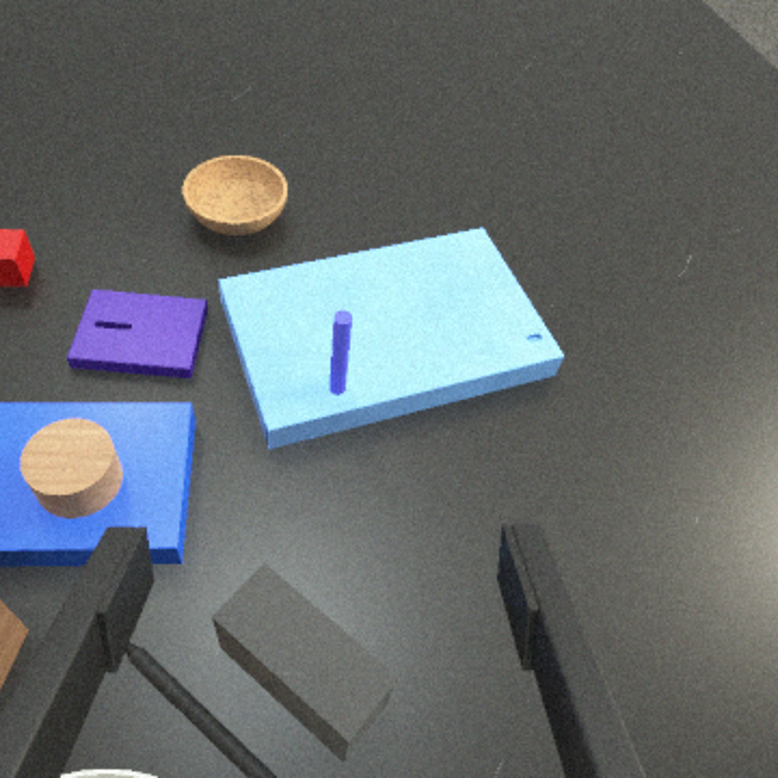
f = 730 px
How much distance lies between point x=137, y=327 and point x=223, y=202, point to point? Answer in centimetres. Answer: 11.0 cm.
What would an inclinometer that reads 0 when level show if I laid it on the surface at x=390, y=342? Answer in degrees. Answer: 0°.
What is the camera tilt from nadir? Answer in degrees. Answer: 36°.
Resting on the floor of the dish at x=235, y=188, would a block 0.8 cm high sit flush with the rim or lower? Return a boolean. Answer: True
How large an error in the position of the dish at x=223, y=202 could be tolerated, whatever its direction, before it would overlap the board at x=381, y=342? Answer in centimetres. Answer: 4.0 cm.
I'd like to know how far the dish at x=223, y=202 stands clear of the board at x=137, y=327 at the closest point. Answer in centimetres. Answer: 5.2 cm.
